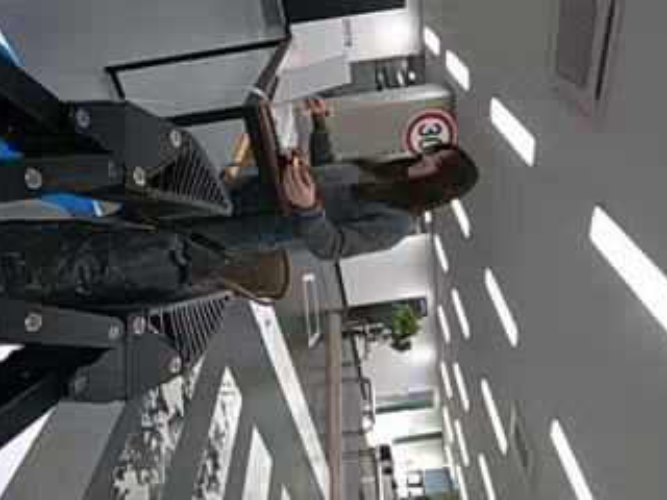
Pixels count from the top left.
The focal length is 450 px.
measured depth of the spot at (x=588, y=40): 2.9 m
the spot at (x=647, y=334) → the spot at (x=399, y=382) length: 7.9 m
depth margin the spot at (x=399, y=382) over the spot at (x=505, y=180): 4.9 m
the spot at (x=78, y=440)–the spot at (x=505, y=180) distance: 4.7 m
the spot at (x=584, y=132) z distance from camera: 3.1 m
